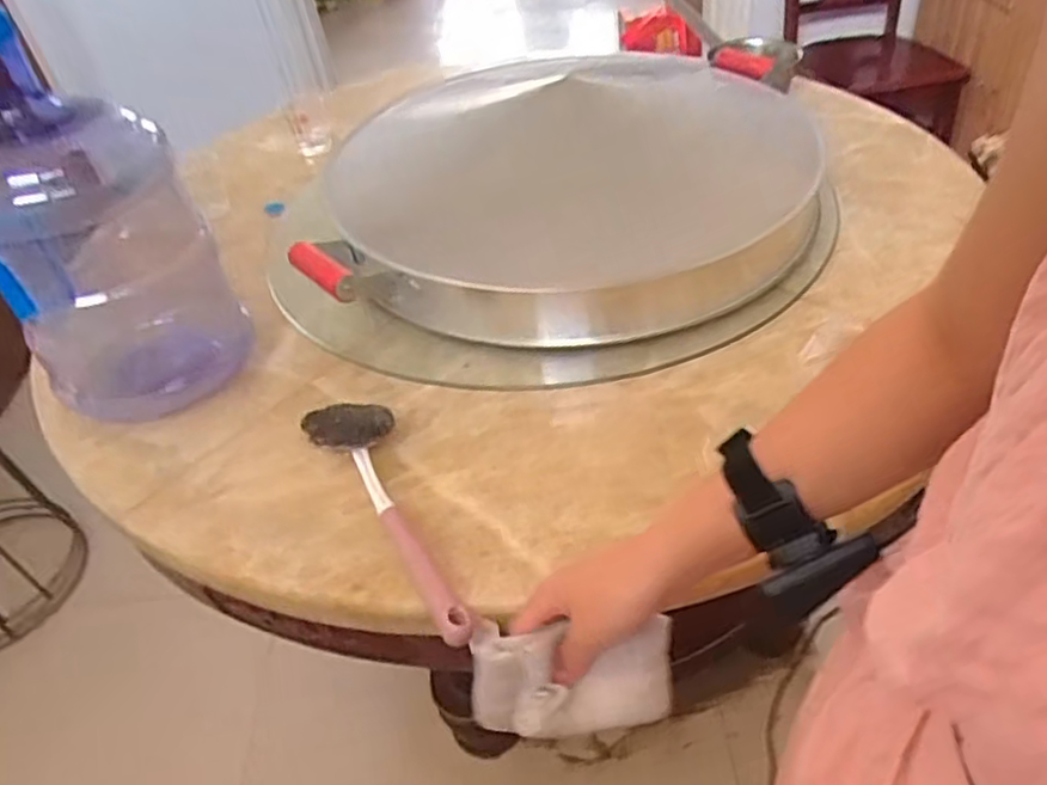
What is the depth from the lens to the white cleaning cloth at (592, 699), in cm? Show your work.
Opposite edges: (471, 688), (671, 672)
True size across the line of sight ≈ 12.6 cm
Size in the image = √((671 - 471)² + (688 - 672)²) = 201 px
Focal length ≈ 780 px
Distance = focal length × true size / size in the image = 780 × 12.6 / 201 = 48.9 cm
